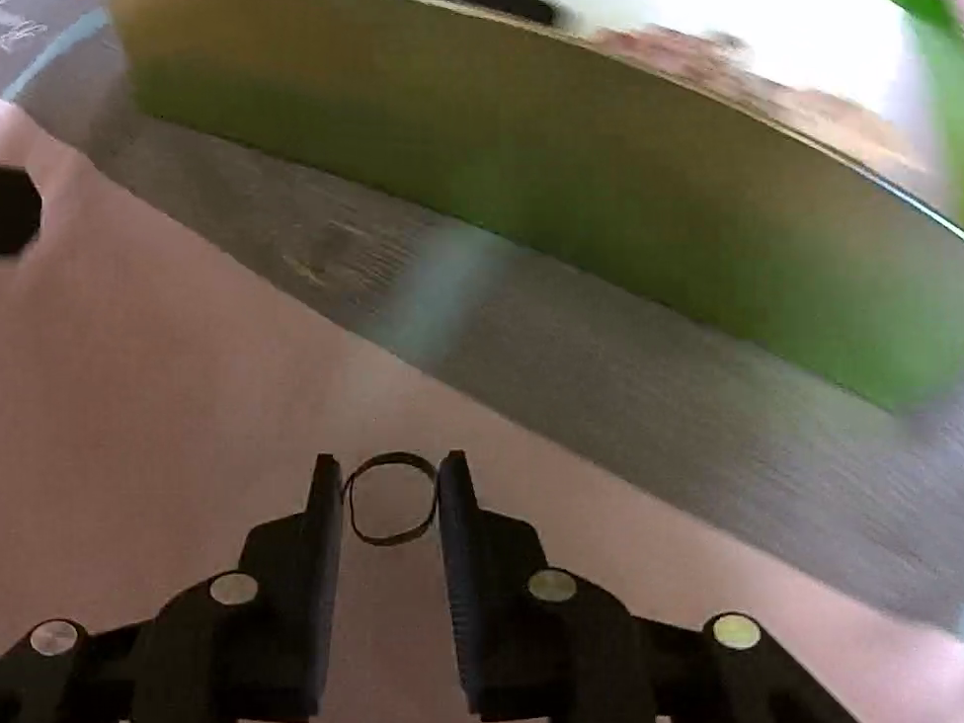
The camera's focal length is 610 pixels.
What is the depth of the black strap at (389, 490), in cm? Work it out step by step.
Actual span ≈ 2.2 cm
Endpoints: (389, 452), (389, 546)
Apparent span = 546 − 452 = 94 px
Depth = focal length × actual span ÷ apparent span = 610 × 2.2 ÷ 94 = 14.3 cm
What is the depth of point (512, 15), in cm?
20.3
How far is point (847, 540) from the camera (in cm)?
12.1
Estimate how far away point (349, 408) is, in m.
0.145
